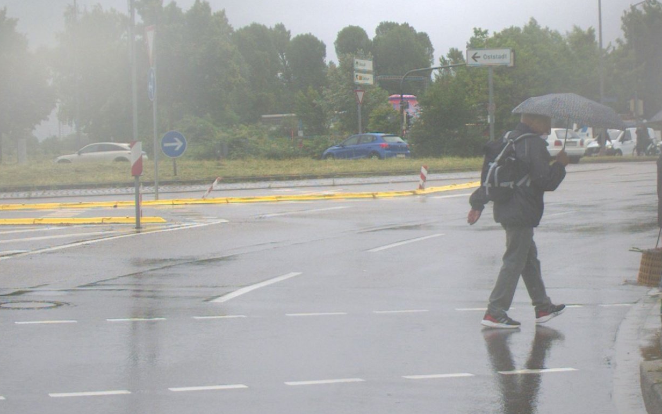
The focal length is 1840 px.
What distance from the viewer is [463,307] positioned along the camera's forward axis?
168 feet

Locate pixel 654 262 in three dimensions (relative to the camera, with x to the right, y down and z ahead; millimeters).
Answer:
(2616, 441, 14813)

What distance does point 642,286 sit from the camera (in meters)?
14.6

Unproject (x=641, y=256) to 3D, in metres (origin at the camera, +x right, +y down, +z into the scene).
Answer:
(2.48, 0.39, 14.65)

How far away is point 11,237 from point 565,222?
12.4 m

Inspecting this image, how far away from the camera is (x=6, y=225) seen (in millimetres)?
27201

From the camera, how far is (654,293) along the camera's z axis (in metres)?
14.8

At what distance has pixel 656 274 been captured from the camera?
1481 centimetres

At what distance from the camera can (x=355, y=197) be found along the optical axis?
34.2 m

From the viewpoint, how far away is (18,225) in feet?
89.6

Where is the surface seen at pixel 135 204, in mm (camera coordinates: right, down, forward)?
(-3446, -56, 32512)

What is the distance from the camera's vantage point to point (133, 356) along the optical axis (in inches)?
1034

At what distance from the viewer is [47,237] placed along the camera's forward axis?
2435 cm
